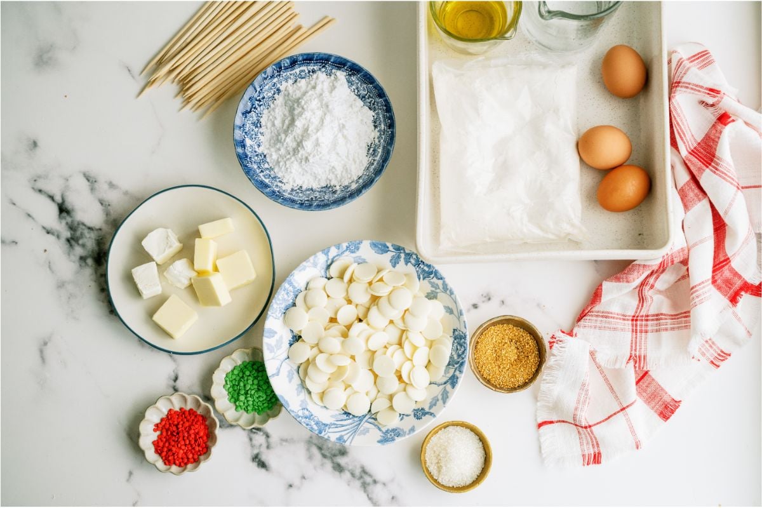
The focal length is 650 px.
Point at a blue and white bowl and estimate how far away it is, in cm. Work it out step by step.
Location: (339, 418)
Endpoints: (312, 430), (415, 254)
Size in the image = √((415 − 312)² + (430 − 254)²) = 204 px
Real size ≈ 22.0 cm
Distance from the camera = focal length × real size / size in the image = 650 × 22.0 / 204 = 70.1 cm
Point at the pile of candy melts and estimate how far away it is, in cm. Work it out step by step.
Location: (369, 340)
Endpoints: (301, 291), (430, 383)
Size in the image = √((430 − 301)² + (383 − 291)²) = 158 px
Real size ≈ 16.9 cm
Distance from the camera = focal length × real size / size in the image = 650 × 16.9 / 158 = 69.5 cm
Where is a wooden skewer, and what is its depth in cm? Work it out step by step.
Location: (271, 60)
Endpoints: (201, 117), (331, 18)
Size in the image = √((331 − 201)² + (117 − 18)²) = 163 px
Real size ≈ 18.1 cm
Distance from the camera = focal length × real size / size in the image = 650 × 18.1 / 163 = 72.2 cm
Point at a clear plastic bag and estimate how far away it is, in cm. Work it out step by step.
Location: (507, 153)
Endpoints: (500, 58), (513, 243)
Size in the image = √((513 − 500)² + (243 − 58)²) = 185 px
Real size ≈ 19.1 cm
Distance from the camera = focal length × real size / size in the image = 650 × 19.1 / 185 = 67.1 cm
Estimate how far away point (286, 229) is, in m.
0.74
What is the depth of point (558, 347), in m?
0.72
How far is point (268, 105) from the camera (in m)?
0.70
